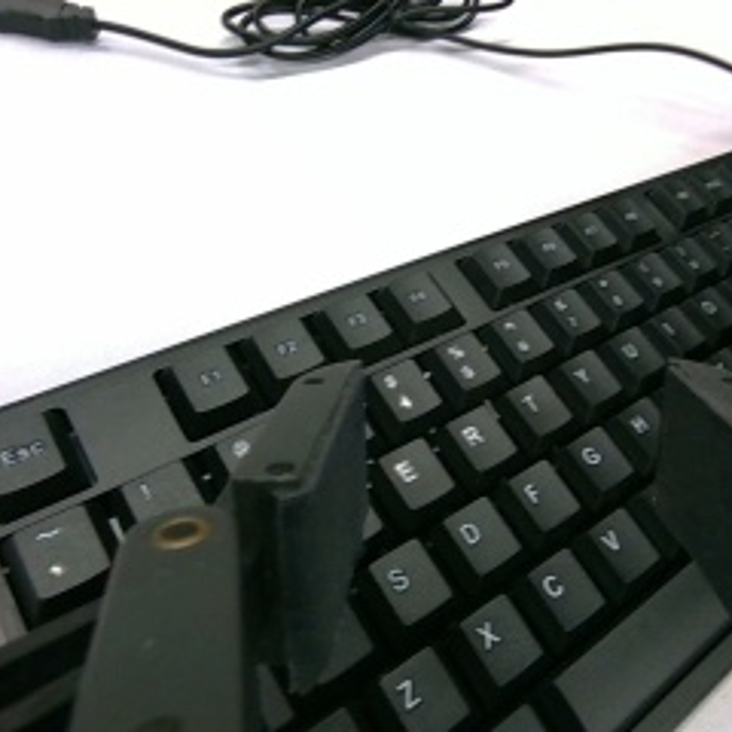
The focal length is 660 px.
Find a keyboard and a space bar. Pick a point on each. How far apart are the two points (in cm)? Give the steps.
Keyboard: pixel (535, 620), depth ≈ 14.0 cm
Space bar: pixel (648, 654), depth ≈ 14.1 cm
Offset across the image ≈ 2.6 cm
Depth offset = 14.1 - 14.0 = 0.1 cm
Total distance = sqrt(offset across the image^2 + depth offset^2) = sqrt(2.6^2 + 0.1^2) = 2.6 cm
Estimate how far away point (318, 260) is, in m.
0.202
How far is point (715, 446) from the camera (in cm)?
8.5
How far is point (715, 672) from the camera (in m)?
0.147
